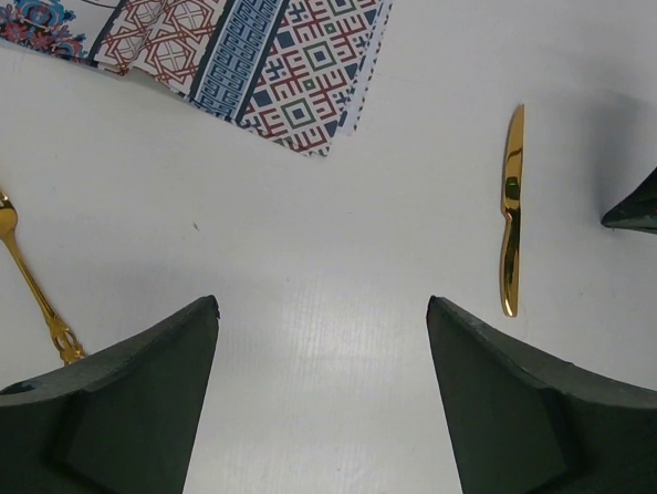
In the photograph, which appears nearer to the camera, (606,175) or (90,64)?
(90,64)

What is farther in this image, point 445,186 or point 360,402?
point 445,186

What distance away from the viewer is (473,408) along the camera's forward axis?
0.339ft

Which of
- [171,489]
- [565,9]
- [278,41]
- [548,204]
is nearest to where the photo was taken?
[171,489]

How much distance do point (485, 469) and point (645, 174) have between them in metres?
0.506

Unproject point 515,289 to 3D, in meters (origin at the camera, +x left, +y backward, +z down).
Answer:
(-0.181, -0.418, 0.041)

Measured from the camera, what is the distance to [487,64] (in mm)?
448

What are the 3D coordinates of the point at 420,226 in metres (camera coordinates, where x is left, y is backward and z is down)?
(-0.086, -0.407, -0.019)

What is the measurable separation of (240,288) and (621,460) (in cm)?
32.9

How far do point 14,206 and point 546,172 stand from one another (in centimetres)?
48.4

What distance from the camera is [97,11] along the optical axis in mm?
361

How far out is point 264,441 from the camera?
351mm

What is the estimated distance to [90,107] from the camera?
0.356 meters

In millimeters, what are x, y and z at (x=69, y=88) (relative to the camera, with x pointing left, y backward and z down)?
(213, -355, -130)

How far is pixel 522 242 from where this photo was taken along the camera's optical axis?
0.428 meters

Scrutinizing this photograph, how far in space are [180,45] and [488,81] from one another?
29.8 cm

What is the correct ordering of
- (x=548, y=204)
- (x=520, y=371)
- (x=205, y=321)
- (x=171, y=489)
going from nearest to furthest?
(x=520, y=371) → (x=171, y=489) → (x=205, y=321) → (x=548, y=204)

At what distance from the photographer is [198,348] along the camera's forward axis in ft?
0.412

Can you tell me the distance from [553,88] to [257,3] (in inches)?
12.43

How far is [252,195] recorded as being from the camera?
376 millimetres

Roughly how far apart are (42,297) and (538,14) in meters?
0.550

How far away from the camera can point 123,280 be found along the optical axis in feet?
1.129

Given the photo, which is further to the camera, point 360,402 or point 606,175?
point 606,175
